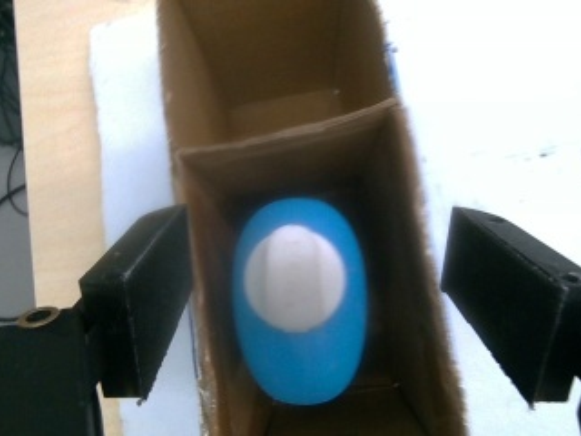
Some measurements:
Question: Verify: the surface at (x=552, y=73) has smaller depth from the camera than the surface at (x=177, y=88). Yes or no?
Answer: no

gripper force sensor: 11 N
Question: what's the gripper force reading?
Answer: 11 N

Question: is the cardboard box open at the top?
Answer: Yes, its top is open.

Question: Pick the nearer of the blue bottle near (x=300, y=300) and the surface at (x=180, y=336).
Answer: the blue bottle near (x=300, y=300)

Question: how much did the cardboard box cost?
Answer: Can't tell from a photo.

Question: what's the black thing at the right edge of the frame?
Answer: One of the gripper's fingers.

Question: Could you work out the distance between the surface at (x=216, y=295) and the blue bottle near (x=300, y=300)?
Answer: around 6.4 centimetres

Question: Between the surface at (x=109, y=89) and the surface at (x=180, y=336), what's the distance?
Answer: around 23.7 centimetres

